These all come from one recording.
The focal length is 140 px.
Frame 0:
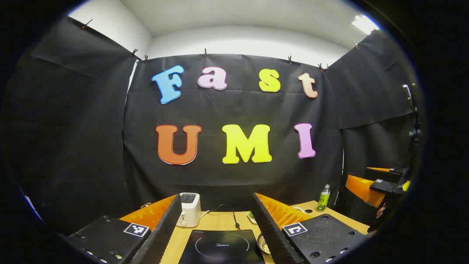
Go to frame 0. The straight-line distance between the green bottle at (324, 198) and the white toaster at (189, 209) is 76 cm.
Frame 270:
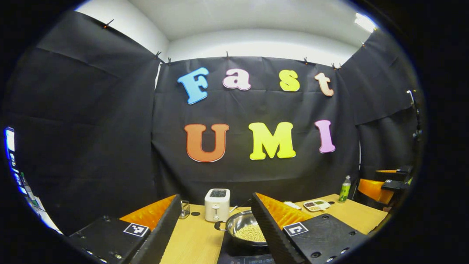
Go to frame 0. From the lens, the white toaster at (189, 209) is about 54 cm away.
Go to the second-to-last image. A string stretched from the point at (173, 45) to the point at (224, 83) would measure 136 cm.
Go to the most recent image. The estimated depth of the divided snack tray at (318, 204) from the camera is 66 cm.
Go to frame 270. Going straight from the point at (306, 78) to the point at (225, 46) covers 139 cm.
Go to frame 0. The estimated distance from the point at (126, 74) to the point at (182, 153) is 93 cm.
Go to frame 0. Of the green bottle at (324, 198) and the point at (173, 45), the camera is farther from the point at (173, 45).
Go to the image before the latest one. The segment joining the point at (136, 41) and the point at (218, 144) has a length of 192 cm.
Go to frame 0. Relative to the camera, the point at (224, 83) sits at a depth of 102 cm.
